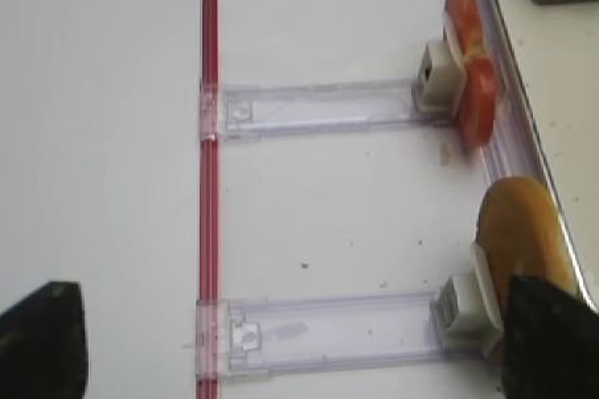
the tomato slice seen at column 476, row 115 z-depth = 0.334 meters
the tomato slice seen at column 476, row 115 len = 0.048 meters
